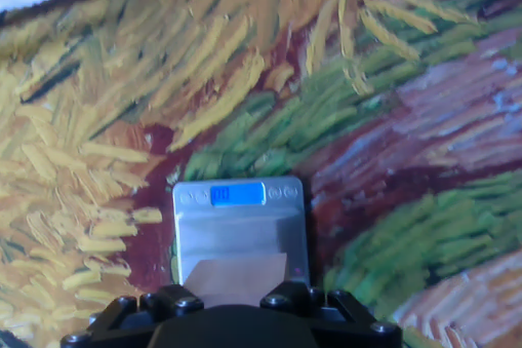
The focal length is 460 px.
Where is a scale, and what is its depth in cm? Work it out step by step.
Location: (240, 216)
Endpoints: (176, 236), (304, 229)
Size in the image = √((304 − 176)² + (236 − 229)²) = 128 px
Real size ≈ 9.9 cm
Distance = focal length × real size ÷ size in the image = 460 × 9.9 ÷ 128 = 35.6 cm
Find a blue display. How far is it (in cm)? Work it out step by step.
Location: (233, 195)
Endpoints: (211, 196), (264, 193)
Size in the image = √((264 − 211)² + (196 − 193)²) = 53 px
Real size ≈ 4.0 cm
Distance = focal length × real size ÷ size in the image = 460 × 4.0 ÷ 53 = 34.7 cm
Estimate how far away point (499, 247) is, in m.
0.35
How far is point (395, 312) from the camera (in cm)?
36.2
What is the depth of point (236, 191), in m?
0.36
